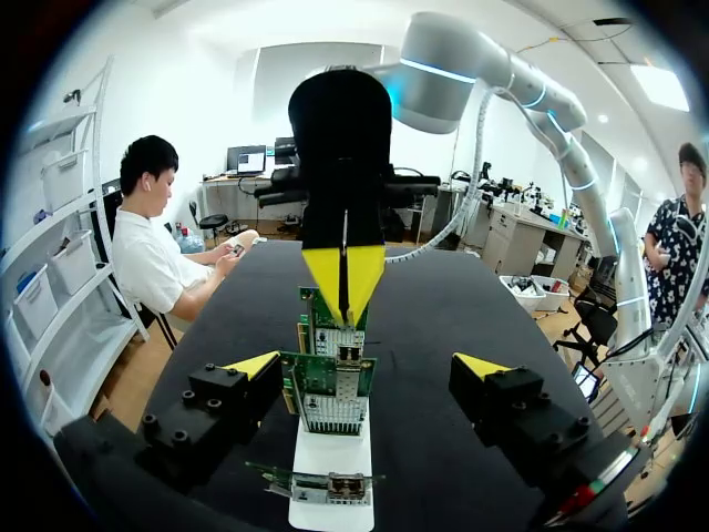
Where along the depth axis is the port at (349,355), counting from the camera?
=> 129 millimetres
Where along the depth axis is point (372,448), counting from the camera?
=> 201 millimetres
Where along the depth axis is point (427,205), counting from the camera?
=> 2766 millimetres
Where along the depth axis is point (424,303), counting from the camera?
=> 453 millimetres
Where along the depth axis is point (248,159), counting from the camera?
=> 2331 millimetres
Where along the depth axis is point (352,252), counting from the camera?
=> 132 millimetres
